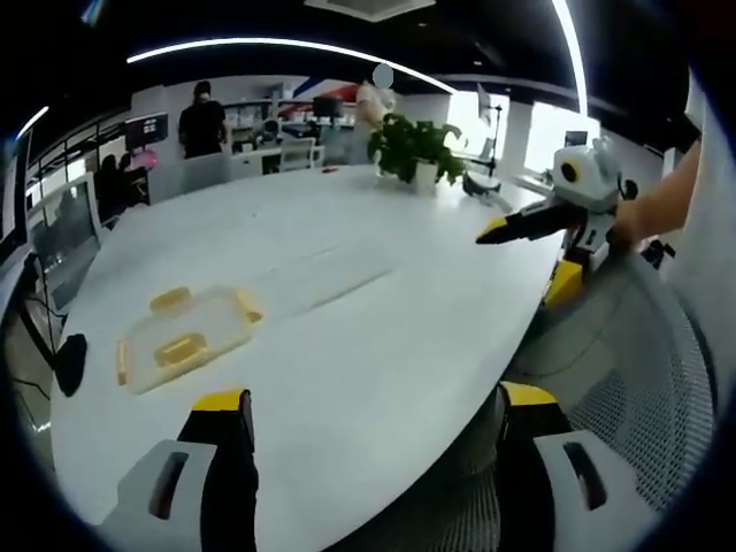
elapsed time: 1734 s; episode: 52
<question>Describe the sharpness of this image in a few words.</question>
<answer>Somewhat soft and blurry</answer>
<question>So how far away from us is the spot at pixel [400, 229] in this picture, in inches? Return JSON.</question>
<answer>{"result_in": 20.3}</answer>
<question>How far does the white table at [380, 334] lie from the point of view of this shot, in inches? Return JSON.</question>
<answer>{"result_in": 10.2}</answer>
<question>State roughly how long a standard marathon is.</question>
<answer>A standard marathon is about 42.2 kilometres long.</answer>
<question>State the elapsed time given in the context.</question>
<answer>1734 seconds</answer>
<question>So how far away from us is the spot at pixel [255, 104] in this picture, in inches? Return JSON.</question>
<answer>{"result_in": 138.3}</answer>
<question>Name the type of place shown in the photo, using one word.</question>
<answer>Office</answer>
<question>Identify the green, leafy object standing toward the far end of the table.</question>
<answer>It is a leafy plant in a white pot.</answer>
